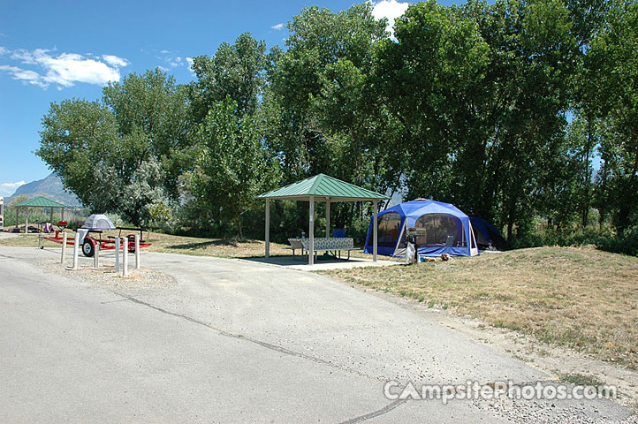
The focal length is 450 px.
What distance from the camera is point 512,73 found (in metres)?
22.4

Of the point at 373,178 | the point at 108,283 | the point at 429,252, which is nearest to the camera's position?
the point at 108,283

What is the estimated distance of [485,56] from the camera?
834 inches

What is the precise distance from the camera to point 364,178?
2889 cm

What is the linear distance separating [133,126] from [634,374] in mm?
39307

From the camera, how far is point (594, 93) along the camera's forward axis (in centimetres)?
2048

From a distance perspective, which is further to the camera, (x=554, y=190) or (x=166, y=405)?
(x=554, y=190)

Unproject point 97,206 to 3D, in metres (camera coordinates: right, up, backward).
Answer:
(-18.25, 0.47, -37.00)

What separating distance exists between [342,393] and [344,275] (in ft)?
29.0

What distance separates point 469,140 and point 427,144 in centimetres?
446

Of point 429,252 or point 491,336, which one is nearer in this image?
point 491,336

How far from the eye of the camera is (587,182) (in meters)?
26.2

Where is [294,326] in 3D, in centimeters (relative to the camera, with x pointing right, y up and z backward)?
(-37, -172, -675)

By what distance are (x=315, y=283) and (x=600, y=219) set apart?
2188 centimetres

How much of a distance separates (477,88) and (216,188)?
14687 mm

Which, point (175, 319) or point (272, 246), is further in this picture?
point (272, 246)

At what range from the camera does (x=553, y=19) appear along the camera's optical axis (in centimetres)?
1994

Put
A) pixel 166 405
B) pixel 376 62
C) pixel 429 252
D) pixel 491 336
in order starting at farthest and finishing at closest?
pixel 376 62
pixel 429 252
pixel 491 336
pixel 166 405

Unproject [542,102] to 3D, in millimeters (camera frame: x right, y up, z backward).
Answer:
(10104, 4982, -20328)

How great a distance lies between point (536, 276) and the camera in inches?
467

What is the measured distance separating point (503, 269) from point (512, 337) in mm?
7360

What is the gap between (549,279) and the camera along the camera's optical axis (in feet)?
36.8

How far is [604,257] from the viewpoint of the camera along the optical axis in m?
14.0
